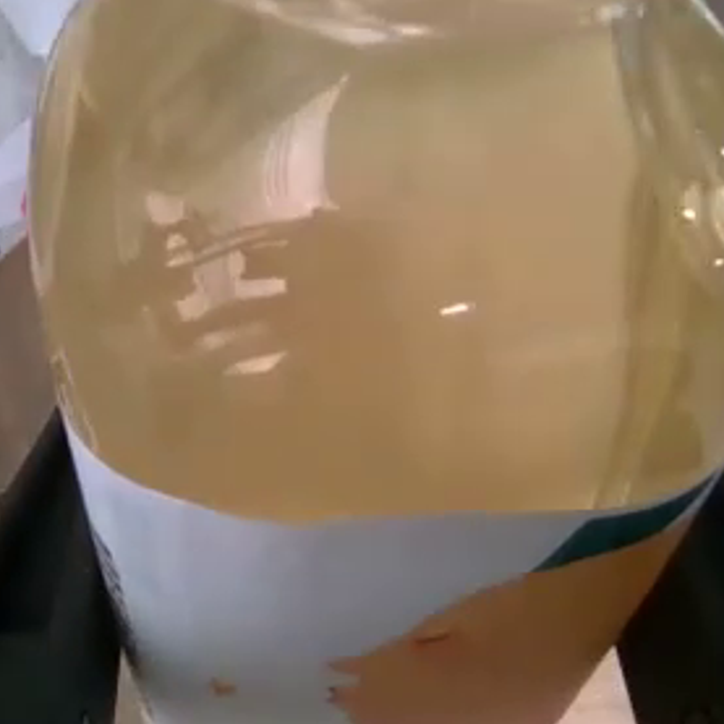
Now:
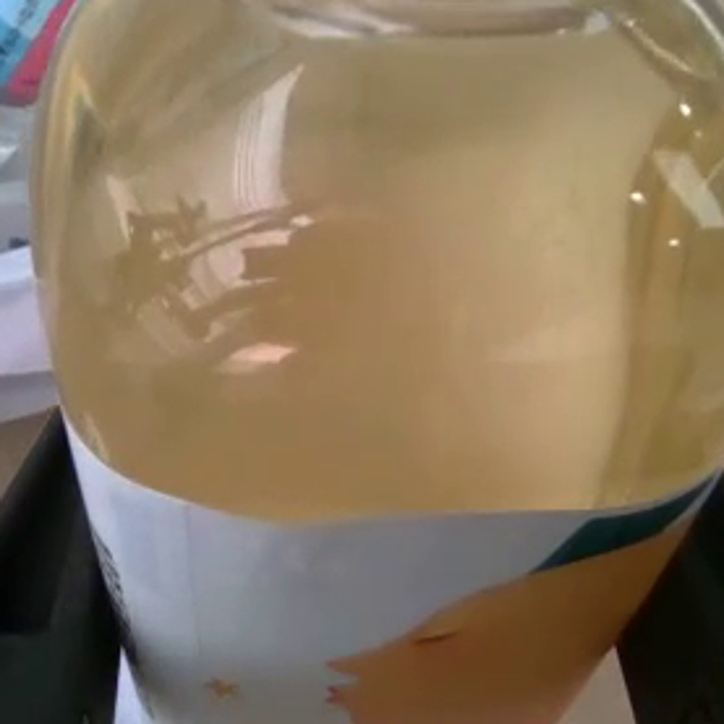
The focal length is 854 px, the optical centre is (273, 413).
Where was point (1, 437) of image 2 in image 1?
out of view
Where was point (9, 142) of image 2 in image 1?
out of view
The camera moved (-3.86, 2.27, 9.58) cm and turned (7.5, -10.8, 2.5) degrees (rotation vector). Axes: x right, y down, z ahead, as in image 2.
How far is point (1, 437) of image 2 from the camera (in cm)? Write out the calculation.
Match in image 1: out of view, so can't triangulate
Estimated depth ≈ 24.6 cm
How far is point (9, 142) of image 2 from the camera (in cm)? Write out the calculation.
Match in image 1: out of view, so can't triangulate
Estimated depth ≈ 29.4 cm
